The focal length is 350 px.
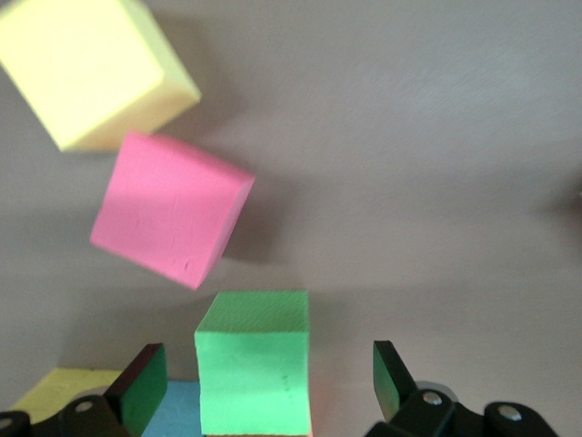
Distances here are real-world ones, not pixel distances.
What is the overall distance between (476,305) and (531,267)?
43 mm

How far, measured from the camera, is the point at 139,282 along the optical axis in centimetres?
23.8

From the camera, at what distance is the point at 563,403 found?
0.818 feet

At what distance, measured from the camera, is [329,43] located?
20.9 centimetres

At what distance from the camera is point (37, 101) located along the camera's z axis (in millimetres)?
157

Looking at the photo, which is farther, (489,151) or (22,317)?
(22,317)

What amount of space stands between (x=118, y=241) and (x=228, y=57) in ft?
0.409

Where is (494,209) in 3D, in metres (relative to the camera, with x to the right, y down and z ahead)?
(0.130, -0.007, 0.225)

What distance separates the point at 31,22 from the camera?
15.1 centimetres

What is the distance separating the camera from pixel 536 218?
226 millimetres

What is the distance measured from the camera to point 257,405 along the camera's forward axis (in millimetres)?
184

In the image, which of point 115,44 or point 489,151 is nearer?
point 115,44

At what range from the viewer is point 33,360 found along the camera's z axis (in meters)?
0.252

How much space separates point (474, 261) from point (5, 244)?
1.035 ft

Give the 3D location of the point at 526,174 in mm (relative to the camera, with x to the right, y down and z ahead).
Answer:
(148, -29, 221)

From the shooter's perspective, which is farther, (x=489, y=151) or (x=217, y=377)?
(x=489, y=151)

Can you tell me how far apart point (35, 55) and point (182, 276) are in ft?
0.387
